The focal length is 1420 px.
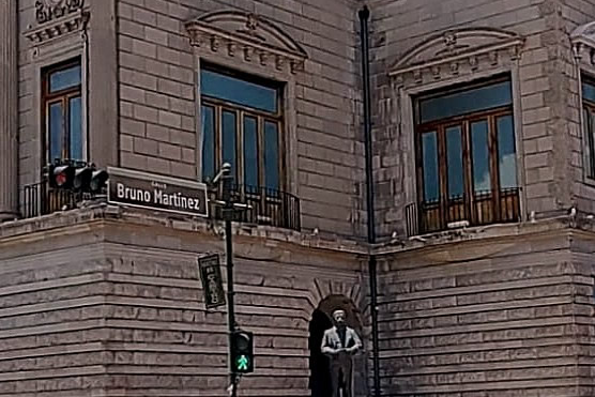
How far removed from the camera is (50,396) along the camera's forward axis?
1113 inches

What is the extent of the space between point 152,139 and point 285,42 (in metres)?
5.20

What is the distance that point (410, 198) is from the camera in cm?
3379

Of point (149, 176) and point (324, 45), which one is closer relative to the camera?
point (149, 176)

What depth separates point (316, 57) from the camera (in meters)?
33.8

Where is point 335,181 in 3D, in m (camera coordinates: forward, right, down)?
(33.68, 0.90, -0.41)

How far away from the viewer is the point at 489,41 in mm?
32464

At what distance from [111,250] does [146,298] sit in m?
1.27

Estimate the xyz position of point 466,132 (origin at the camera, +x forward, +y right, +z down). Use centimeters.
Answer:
(3305, 393, -155)

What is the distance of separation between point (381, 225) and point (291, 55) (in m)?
4.68

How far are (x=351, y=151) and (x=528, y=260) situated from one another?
5606 millimetres

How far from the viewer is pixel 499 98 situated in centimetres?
3260

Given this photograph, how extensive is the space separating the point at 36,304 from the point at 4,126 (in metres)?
4.26

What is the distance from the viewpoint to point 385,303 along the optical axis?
3367 cm

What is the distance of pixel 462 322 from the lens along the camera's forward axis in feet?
105

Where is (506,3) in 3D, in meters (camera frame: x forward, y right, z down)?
(32.36, 4.78, -4.45)

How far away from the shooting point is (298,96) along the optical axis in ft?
109

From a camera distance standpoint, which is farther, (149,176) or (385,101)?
(385,101)

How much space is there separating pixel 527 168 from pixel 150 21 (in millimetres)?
8888

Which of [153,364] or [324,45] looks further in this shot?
[324,45]

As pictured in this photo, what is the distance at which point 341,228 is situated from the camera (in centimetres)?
3353
